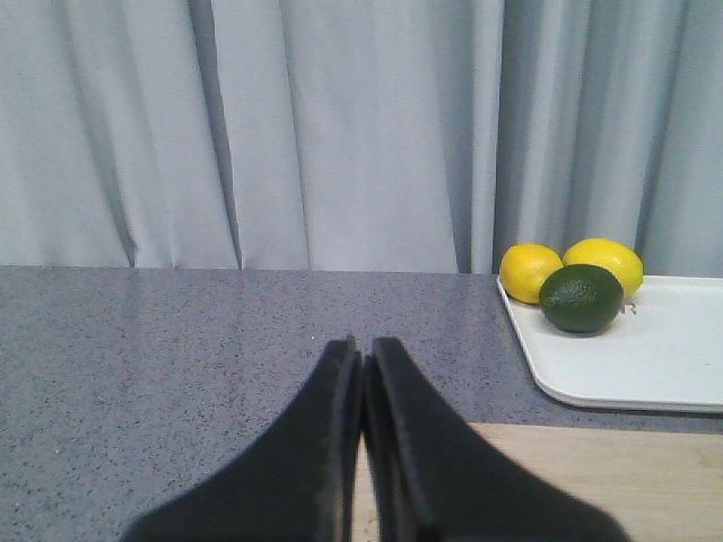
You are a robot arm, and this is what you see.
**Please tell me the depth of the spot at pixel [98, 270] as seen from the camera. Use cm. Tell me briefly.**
The spot at pixel [98, 270] appears at a camera distance of 71.0 cm.

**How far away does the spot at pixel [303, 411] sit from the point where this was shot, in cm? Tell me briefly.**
The camera is separated from the spot at pixel [303, 411] by 8.7 cm.

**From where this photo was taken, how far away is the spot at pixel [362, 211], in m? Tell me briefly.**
The distance between the lens and the spot at pixel [362, 211] is 0.689 m.

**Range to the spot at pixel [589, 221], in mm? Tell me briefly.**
The spot at pixel [589, 221] sits 714 mm from the camera.

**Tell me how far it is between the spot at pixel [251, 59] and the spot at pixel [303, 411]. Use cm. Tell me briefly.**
The distance from the spot at pixel [251, 59] to the spot at pixel [303, 411] is 58.7 cm.

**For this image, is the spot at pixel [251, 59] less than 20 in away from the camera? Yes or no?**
No.

